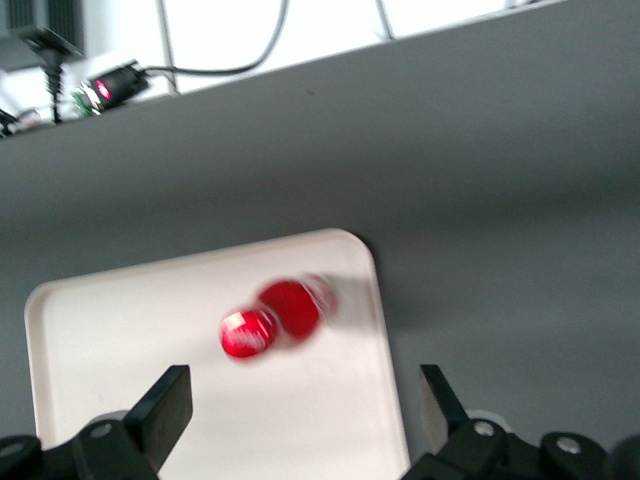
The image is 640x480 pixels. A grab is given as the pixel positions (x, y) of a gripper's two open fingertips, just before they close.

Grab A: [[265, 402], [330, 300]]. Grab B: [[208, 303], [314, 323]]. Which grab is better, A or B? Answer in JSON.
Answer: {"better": "B", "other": "misses"}

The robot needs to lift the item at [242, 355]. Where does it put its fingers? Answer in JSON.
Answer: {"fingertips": [[255, 292], [285, 354]]}

